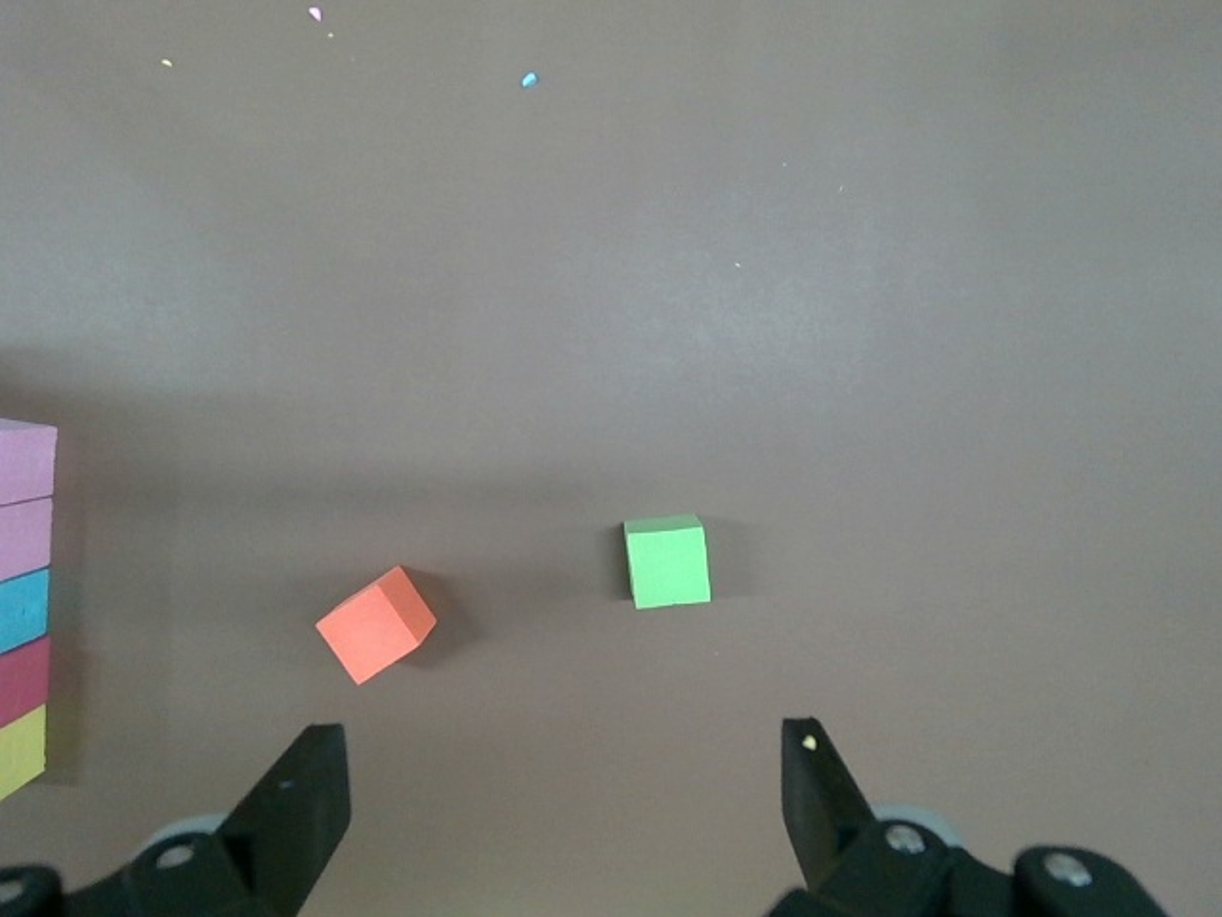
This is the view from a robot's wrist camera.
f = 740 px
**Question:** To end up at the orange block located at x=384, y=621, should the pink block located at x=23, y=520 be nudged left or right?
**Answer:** Right.

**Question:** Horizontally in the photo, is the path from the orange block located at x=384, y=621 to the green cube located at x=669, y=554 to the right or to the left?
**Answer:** Right.

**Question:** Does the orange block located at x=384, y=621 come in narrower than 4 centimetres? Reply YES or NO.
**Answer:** NO.

